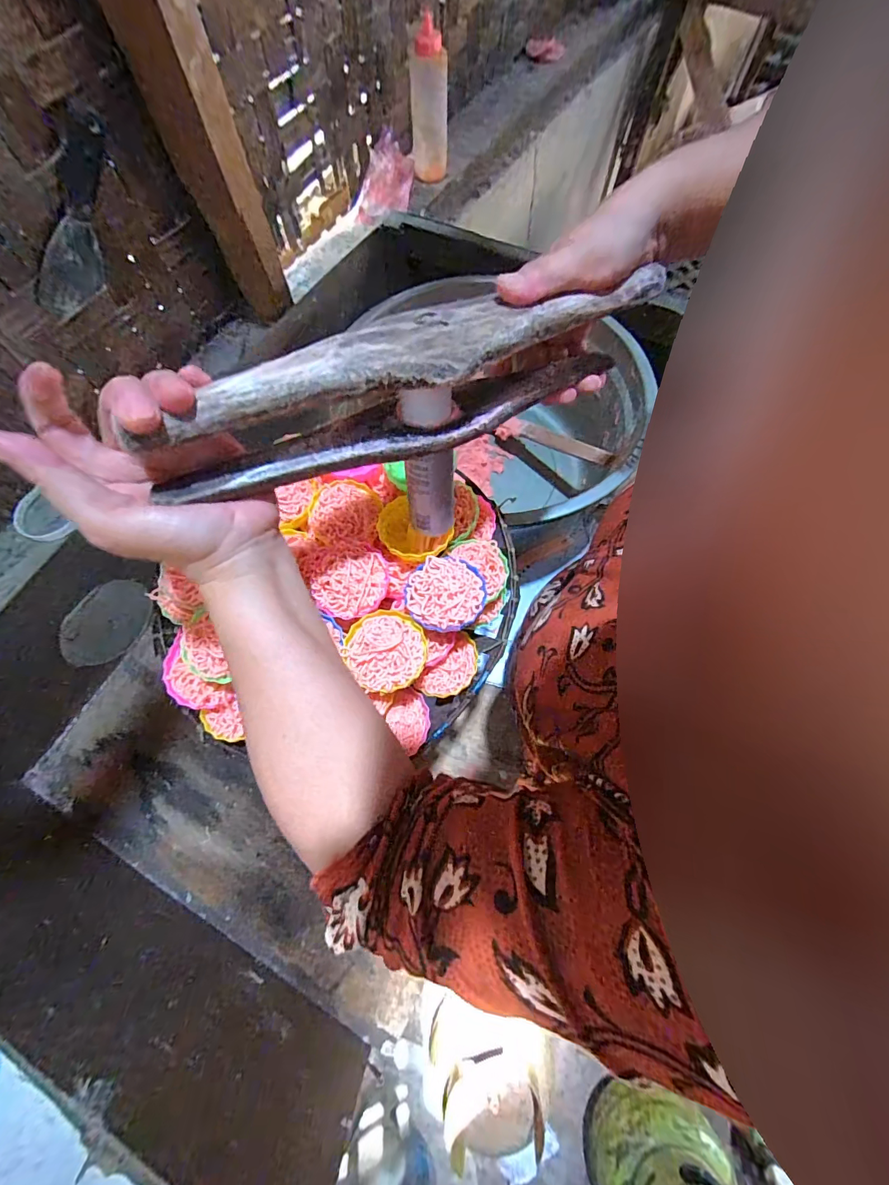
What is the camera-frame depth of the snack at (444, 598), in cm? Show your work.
Edges: (403, 593), (486, 593)
Physical span parallel to the image plane ≈ 6.2 cm
Span in the image = 486 − 403 = 83 px
Focal length ≈ 440 px
Distance from the camera = focal length × physical span ÷ span in the image = 440 × 6.2 ÷ 83 = 32.9 cm
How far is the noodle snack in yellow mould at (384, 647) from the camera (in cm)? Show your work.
Edges: (341, 652), (427, 652)
Physical span parallel to the image plane ≈ 6.3 cm
Span in the image = 427 − 341 = 86 px
Distance from the camera = focal length × physical span ÷ span in the image = 440 × 6.3 ÷ 86 = 32.2 cm
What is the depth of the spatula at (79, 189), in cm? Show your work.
Edges: (88, 109), (64, 323)
Physical span parallel to the image plane ≈ 23.4 cm
Span in the image = √((88 − 64)² + (323 − 109)²) = 215 px
Distance from the camera = focal length × physical span ÷ span in the image = 440 × 23.4 ÷ 215 = 47.9 cm
